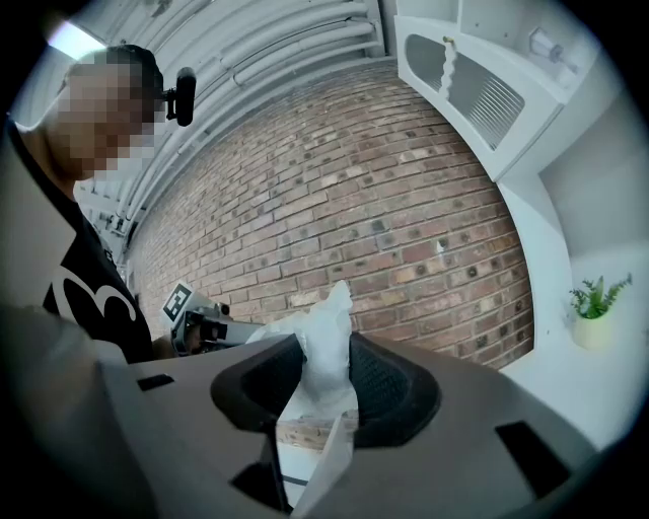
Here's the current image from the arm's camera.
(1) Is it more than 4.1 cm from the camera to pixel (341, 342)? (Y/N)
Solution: Y
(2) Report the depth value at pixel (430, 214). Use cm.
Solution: 44.7 cm
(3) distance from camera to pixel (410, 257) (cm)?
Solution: 45.2 cm
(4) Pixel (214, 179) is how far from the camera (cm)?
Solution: 82.4 cm
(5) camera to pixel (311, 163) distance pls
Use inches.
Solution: 23.8 in
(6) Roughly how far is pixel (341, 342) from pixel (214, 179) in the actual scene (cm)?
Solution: 119.3 cm
